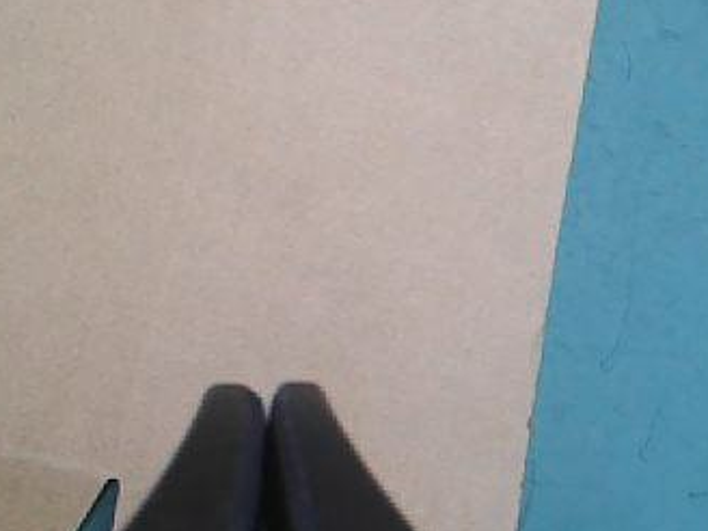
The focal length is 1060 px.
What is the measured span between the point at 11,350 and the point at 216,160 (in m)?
0.073

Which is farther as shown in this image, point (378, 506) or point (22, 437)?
point (22, 437)

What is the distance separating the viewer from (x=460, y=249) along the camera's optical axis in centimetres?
29.1

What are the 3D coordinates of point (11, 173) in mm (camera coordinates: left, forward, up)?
(91, 277, 24)

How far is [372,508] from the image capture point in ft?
0.306

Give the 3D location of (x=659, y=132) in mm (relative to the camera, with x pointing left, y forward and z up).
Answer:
(-84, 306, 37)

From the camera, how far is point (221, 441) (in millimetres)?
103

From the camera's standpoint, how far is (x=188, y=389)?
10.79 inches

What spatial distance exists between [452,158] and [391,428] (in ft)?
0.245

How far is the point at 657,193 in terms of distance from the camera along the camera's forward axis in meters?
0.303

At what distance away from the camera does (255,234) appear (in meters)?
0.284

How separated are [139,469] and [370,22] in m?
0.137

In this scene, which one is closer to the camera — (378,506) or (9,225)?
(378,506)

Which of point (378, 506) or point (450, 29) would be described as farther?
point (450, 29)

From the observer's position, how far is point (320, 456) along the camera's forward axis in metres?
0.102

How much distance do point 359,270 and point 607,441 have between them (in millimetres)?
77

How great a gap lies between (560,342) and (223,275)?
0.091 meters

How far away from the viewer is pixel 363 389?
0.281 meters

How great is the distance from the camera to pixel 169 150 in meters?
0.284

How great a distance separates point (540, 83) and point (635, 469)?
0.347ft

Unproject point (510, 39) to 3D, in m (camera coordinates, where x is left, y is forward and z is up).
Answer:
(-0.044, 0.304, 0.064)
